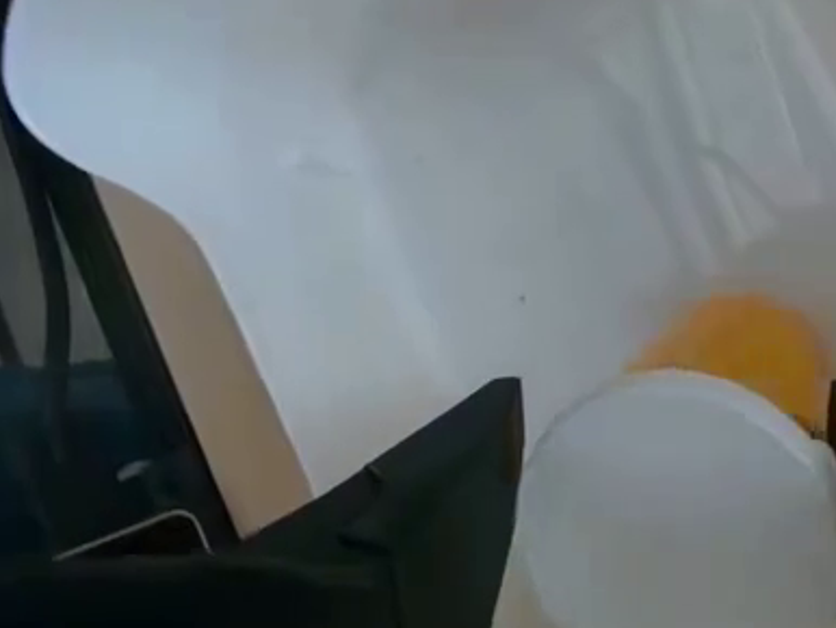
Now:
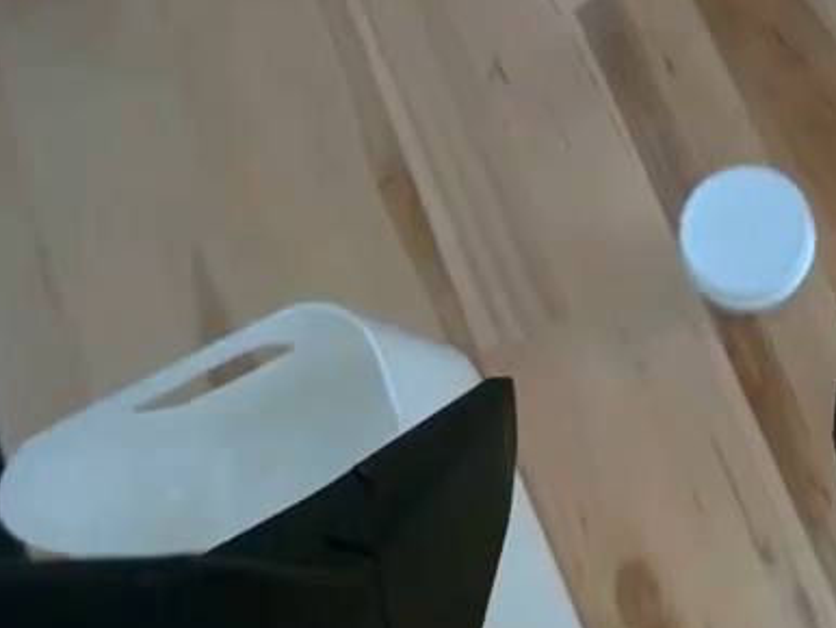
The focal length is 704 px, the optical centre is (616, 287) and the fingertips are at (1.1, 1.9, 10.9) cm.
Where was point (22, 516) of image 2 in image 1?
[48, 117]
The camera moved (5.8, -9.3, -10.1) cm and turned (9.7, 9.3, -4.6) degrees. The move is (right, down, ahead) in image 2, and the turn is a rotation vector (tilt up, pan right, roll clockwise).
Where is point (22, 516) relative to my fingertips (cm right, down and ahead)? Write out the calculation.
Match in image 1: (48, 117)
Lens distortion: small
With the camera's turn undone = (48, 117) rotated by (-9.7, -9.3, 4.6) degrees = (-131, 167)
Parallax in y = 167 - 516 = -349 px
Pixels from centre = 167 - 287 = -120 px
Depth = (focal length * move down - pixels from centre * move ahead) / parallax = (704 * (-9.3) - (-120) * (-10.1)) / (-349) = (-6547.2 - 1212) / (-349) = -7759.2 / (-349) = 22.2 cm
Right of the camera ≈ -19.0 cm
Down from the camera ≈ 7.3 cm
From the fingertips = (right, down, depth) - fingertips = (-19.0, 7.3, 22.2) - (1.1, 1.9, 10.9) = (-20.1, 5.4, 11.3) cm
Between the fingers? no
